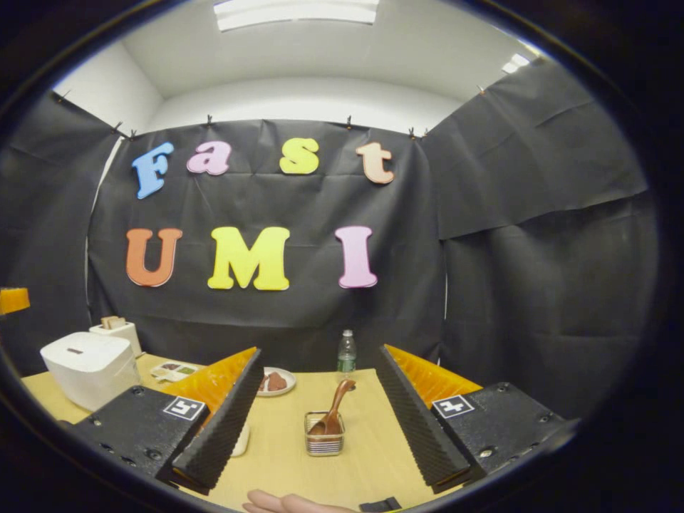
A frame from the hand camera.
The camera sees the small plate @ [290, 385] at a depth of 618 millimeters.
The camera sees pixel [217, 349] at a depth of 799 millimeters.
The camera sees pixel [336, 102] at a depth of 1306 millimeters.
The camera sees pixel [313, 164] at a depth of 1061 millimeters.
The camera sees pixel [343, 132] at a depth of 1152 millimeters.
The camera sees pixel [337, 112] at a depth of 1240 millimeters.
